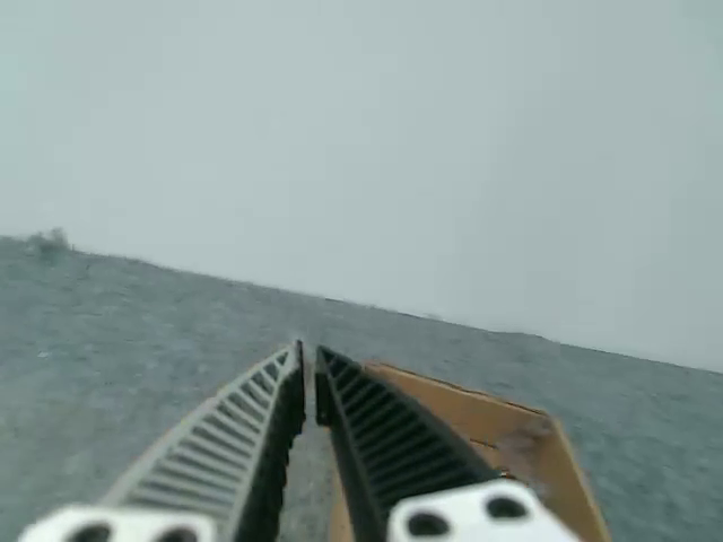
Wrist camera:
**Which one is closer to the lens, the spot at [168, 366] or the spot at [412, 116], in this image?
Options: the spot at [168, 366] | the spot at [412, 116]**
the spot at [168, 366]

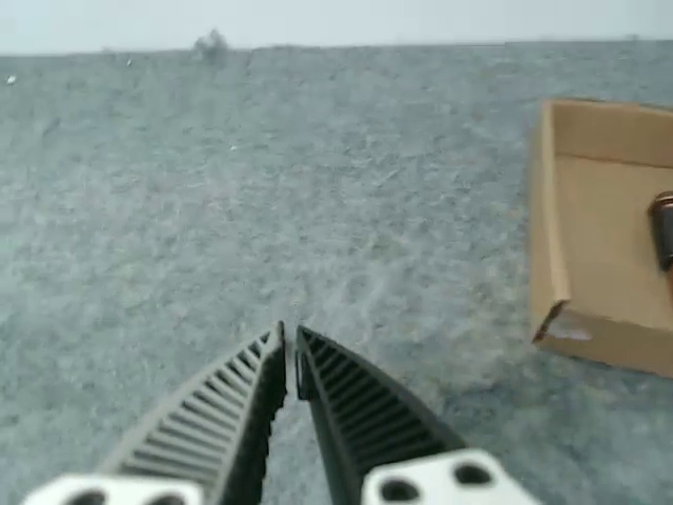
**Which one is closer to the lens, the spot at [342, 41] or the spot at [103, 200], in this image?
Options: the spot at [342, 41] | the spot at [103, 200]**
the spot at [103, 200]

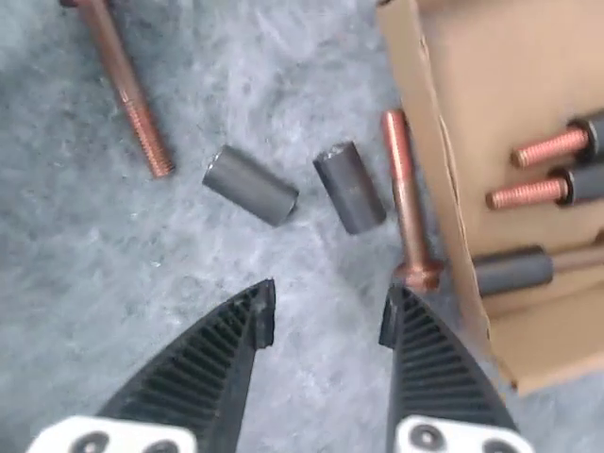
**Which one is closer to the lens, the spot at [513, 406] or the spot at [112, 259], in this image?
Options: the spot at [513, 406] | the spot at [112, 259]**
the spot at [112, 259]

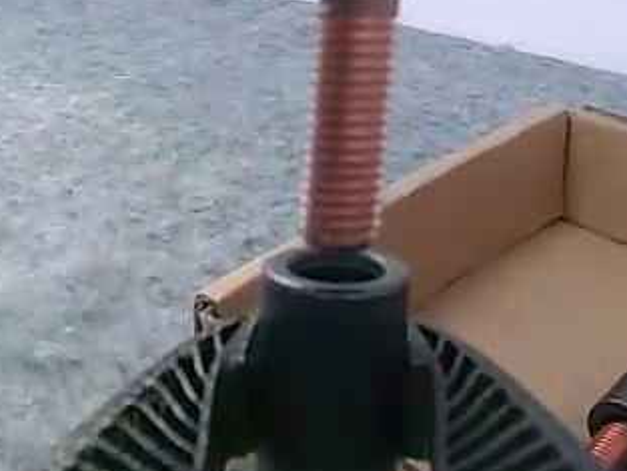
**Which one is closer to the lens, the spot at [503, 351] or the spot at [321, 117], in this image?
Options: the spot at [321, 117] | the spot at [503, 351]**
the spot at [321, 117]

